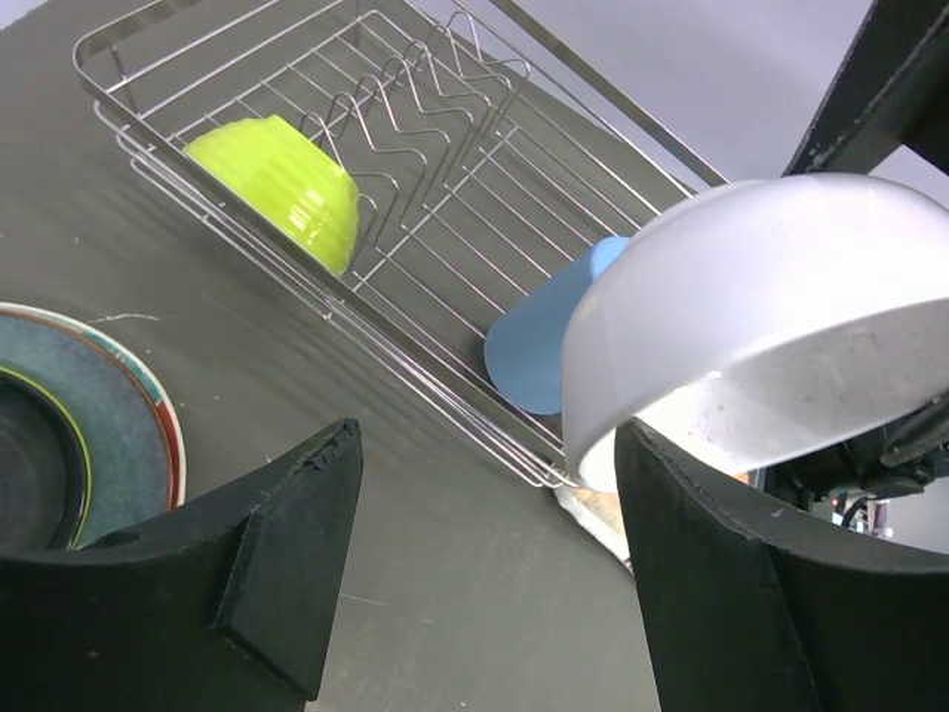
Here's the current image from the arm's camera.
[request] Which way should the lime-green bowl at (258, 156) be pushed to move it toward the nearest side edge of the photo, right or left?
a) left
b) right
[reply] a) left
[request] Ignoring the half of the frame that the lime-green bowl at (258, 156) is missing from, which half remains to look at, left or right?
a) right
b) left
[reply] b) left
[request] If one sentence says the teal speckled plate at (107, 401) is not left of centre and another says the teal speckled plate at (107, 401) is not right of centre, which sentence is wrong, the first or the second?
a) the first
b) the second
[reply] a) the first
